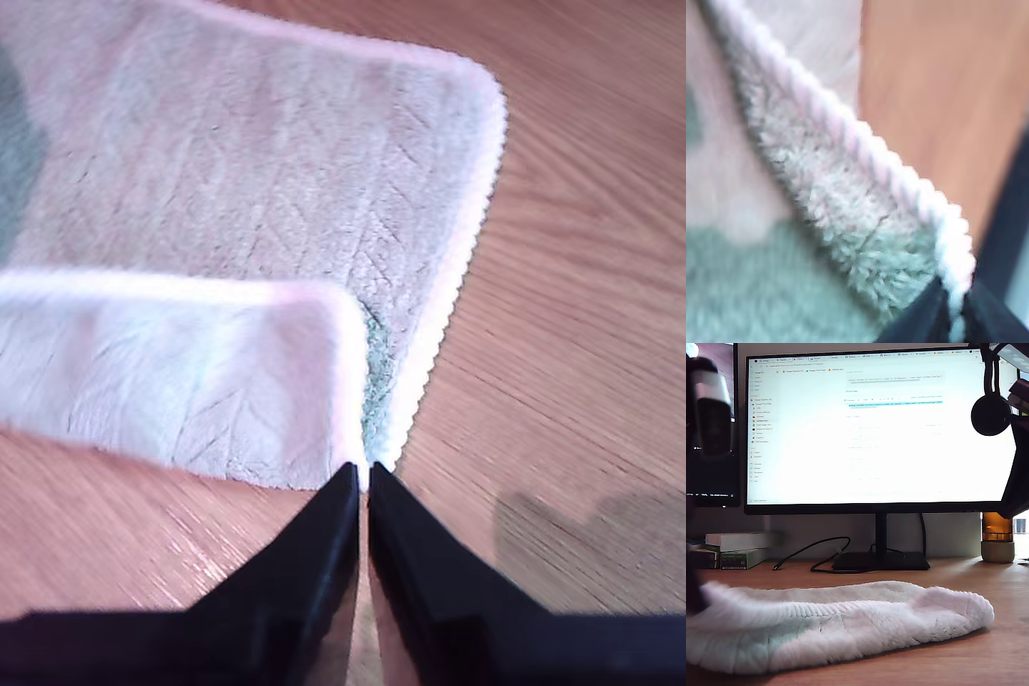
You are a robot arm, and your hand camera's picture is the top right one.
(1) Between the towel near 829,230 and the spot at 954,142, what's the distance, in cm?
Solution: ~6.1 cm.
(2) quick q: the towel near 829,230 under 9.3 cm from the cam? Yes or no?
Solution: No.
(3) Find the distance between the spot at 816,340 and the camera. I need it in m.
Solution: ~0.166 m.
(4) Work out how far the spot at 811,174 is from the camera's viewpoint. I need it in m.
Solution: ~0.165 m.
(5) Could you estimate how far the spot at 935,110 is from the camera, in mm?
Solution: ~193 mm.
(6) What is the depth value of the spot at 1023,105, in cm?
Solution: ~20.6 cm.
